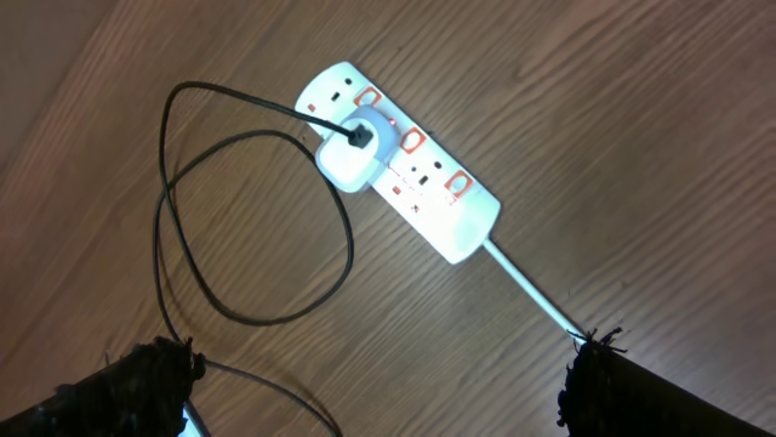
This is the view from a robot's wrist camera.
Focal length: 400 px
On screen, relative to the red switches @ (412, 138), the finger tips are lower.
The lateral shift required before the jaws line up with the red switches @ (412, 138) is 23 millimeters right.
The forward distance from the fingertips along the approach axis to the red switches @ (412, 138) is 262 millimeters.
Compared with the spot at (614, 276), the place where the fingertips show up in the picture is lower.
